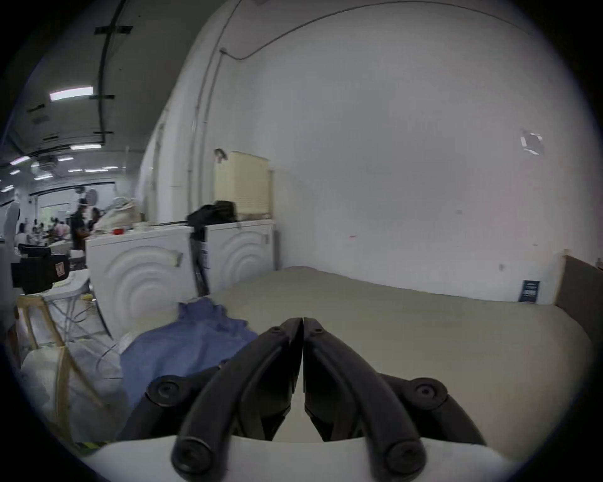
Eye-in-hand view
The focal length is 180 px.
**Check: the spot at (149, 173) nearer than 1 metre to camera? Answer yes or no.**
no

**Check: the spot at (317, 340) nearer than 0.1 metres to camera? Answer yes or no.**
yes

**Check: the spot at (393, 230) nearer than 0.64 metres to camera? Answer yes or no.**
no

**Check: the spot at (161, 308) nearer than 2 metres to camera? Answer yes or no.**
yes

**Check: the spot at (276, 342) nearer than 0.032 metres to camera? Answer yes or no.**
no

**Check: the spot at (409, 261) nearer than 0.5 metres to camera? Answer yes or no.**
no

